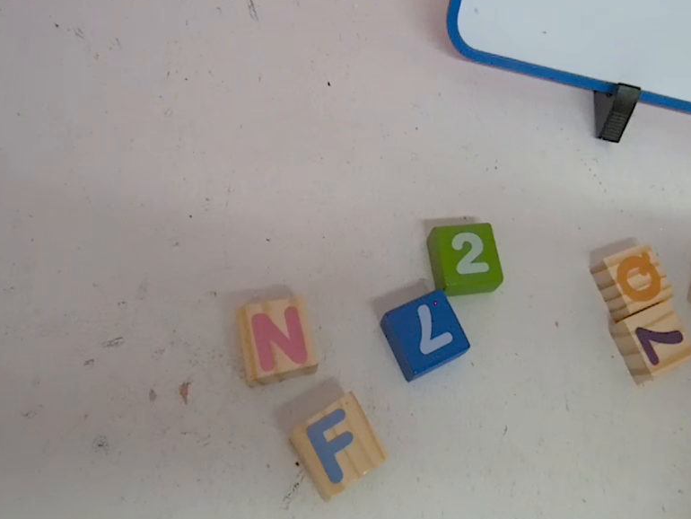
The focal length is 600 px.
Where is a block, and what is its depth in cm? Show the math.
Location: (459, 245)
Edges: (461, 224), (468, 294)
Size in pixels = sqrt((468 - 461)**2 + (294 - 224)**2) = 70 px
Actual size ~ 3.2 cm
Distance = focal length * actual size / size in pixels = 600 * 3.2 / 70 = 27.4 cm
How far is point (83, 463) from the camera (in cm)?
22.9
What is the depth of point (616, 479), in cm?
27.7
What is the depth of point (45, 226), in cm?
25.7
